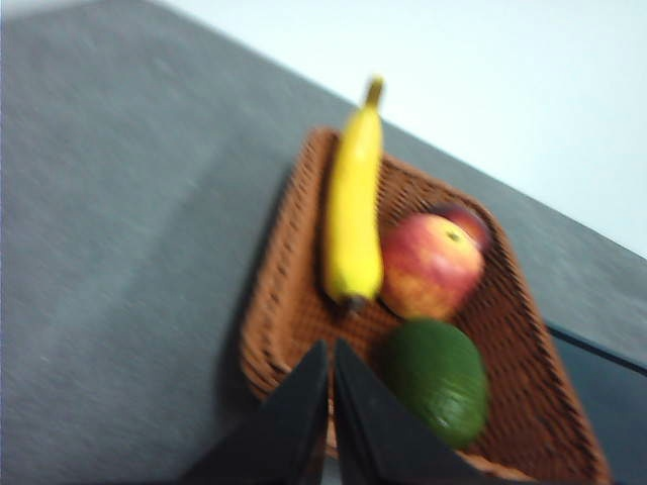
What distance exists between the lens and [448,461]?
0.070 meters

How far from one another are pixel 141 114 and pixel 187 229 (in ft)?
0.458

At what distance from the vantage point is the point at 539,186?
0.763 metres

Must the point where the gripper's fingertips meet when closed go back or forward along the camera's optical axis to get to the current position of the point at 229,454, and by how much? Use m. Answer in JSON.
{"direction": "back", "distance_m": 0.050}

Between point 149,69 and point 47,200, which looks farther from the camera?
point 149,69

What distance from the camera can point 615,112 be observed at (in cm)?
68.4

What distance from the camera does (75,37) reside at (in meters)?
0.429

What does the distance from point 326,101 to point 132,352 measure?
0.495m

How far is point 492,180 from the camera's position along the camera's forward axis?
29.33 inches

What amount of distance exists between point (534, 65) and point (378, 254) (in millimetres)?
502

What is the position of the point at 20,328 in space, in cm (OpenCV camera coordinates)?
(-13.9, 3.8, 20.6)

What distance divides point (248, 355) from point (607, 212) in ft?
2.599

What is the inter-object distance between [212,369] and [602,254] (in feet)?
2.263

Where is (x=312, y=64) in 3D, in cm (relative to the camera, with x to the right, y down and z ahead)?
(-2.6, -26.1, 66.9)

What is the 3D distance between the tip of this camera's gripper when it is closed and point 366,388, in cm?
3.1

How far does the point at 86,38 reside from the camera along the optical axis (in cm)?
43.8

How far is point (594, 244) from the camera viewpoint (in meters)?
0.750

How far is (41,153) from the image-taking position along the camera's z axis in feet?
0.968

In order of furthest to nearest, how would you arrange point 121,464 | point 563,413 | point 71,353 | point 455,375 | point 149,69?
point 149,69 > point 563,413 > point 455,375 > point 71,353 > point 121,464

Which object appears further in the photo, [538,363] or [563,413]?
[538,363]

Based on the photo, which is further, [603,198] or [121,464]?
[603,198]

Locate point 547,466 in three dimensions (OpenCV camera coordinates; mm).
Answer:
(115, 119, 246)

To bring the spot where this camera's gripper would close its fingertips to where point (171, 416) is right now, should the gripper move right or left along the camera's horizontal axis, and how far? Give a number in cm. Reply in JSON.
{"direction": "left", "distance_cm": 7.3}

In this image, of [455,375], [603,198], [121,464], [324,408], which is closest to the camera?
[324,408]

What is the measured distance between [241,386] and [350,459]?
0.157 m

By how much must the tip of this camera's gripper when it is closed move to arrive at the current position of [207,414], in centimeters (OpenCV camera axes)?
(-5.9, 5.2, 9.5)

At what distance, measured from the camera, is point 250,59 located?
62.2 cm
